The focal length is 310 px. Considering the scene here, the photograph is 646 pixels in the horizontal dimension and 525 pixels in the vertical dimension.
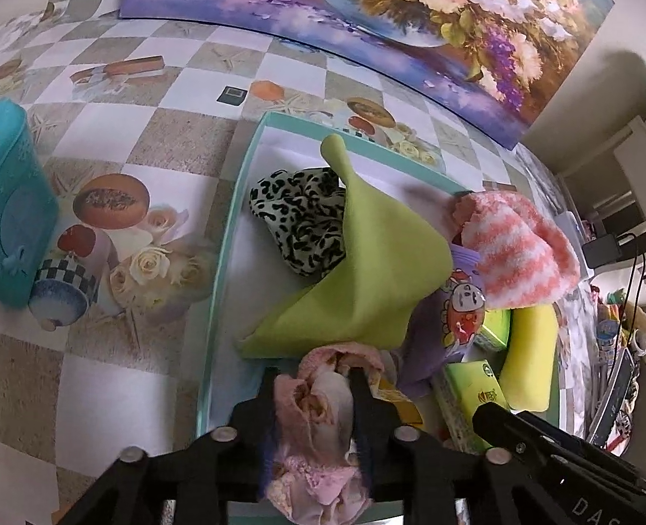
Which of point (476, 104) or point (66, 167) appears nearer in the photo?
point (66, 167)

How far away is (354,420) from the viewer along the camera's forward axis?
86 millimetres

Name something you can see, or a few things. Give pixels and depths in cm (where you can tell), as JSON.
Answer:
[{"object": "crumpled pink cloth", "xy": [313, 435], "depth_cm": 8.7}, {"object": "flower painting", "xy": [388, 16]}, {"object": "lime cloth", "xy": [373, 275], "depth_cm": 11.8}, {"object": "leopard-print fabric", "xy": [303, 220], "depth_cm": 15.9}]

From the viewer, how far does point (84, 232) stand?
0.451 feet

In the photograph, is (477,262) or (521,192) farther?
(521,192)

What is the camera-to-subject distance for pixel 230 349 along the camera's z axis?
0.474ft

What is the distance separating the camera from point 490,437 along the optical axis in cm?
11.8

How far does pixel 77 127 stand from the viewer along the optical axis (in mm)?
157

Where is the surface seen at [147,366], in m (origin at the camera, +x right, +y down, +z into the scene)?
(-0.087, 0.049, 0.127)

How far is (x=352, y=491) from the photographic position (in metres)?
0.084

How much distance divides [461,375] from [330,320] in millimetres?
100

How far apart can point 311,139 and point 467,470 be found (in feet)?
0.673

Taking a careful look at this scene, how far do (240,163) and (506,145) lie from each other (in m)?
0.424

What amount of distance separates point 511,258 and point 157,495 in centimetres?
22.0

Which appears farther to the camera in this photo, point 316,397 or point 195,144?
point 195,144

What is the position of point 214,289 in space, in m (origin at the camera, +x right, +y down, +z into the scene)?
(-0.047, 0.011, 0.126)

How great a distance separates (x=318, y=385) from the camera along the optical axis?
3.88 inches

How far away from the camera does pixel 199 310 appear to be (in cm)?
14.9
